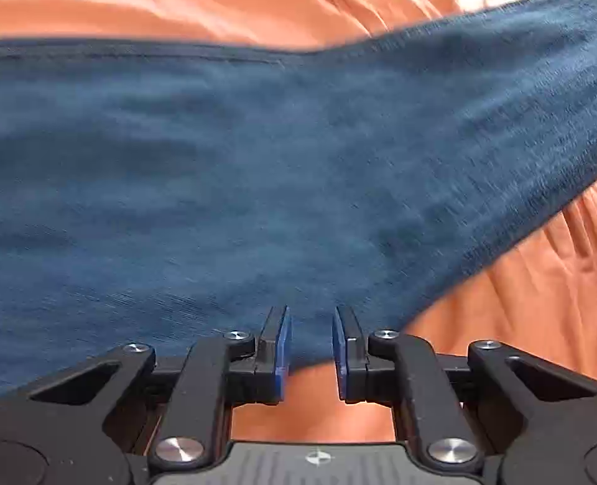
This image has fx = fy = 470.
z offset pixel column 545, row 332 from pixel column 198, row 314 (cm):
5.4
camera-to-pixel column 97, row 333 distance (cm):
17.4
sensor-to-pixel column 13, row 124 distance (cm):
21.9
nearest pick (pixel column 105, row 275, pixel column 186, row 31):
pixel column 105, row 275
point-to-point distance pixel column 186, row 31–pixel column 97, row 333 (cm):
23.4
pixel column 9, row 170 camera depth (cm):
20.2
